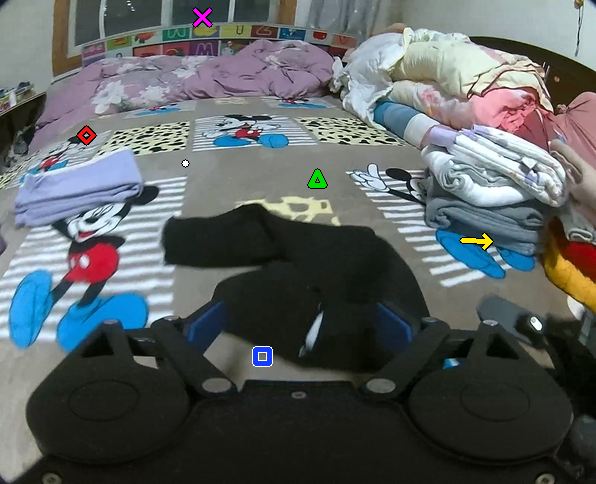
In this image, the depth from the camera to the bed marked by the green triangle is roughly 51.1 centimeters.
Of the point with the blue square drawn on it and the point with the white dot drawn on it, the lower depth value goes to the point with the blue square drawn on it.
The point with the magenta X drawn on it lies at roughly 116.0 centimeters from the camera.
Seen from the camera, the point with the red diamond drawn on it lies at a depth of 72.1 centimeters.
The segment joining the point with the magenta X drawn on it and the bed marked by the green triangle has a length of 148.7 centimeters.
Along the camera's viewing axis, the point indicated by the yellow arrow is 39.3 centimeters out.
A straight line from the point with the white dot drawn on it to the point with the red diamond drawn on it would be 60.2 centimeters long.
